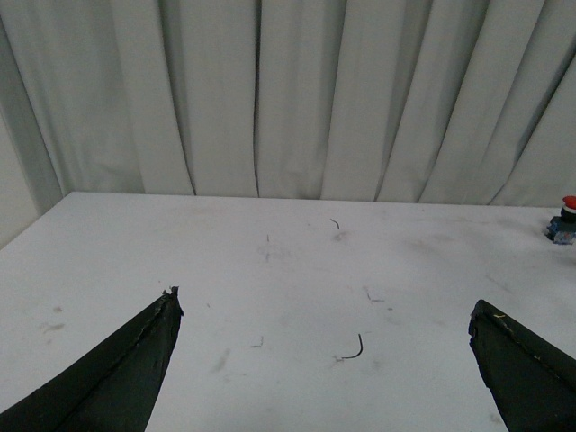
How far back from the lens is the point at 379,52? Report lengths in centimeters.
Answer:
Its depth is about 52.5 cm.
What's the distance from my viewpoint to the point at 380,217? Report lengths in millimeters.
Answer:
Looks like 656 mm.
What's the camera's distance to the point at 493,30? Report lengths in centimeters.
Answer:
Estimated at 50.3 cm.
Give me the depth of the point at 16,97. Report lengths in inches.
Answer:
Somewhere near 21.7 in.
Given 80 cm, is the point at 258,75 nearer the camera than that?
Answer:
Yes
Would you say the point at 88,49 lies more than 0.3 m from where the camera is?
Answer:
Yes
